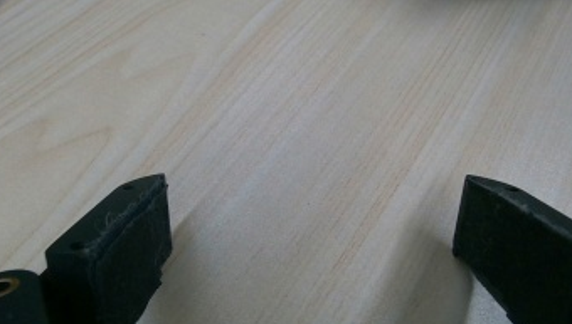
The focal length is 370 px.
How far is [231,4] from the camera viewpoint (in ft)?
0.504

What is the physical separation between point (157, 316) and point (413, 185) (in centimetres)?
8.3

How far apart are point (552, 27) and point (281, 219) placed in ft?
0.447

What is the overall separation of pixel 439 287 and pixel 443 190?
30mm

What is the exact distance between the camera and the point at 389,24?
0.149 meters

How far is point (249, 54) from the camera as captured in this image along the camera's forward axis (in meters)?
0.140

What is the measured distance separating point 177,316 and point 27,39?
0.408 feet

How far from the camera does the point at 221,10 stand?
0.152 metres

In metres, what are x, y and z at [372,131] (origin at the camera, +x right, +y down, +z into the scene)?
(0.029, -0.010, 0.123)

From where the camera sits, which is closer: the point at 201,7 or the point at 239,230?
the point at 239,230

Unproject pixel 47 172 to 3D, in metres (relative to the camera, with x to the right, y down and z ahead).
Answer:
(-0.075, 0.003, 0.114)

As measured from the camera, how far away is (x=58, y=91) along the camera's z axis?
0.425ft

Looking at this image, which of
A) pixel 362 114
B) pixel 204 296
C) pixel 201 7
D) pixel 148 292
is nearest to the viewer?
pixel 148 292

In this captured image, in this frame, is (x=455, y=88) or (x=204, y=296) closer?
(x=204, y=296)

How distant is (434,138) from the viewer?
0.400 ft

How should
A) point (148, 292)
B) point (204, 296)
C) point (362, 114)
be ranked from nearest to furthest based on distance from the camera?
point (148, 292) < point (204, 296) < point (362, 114)

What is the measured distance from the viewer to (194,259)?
0.101 metres

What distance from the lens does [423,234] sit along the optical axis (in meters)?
0.106

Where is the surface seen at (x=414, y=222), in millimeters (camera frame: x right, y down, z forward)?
(38, 18, 107)

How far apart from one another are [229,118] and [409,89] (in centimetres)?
6.5

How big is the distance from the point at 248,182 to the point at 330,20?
7.9 centimetres

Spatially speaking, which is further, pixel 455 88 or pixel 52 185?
pixel 455 88

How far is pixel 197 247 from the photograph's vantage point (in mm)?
103
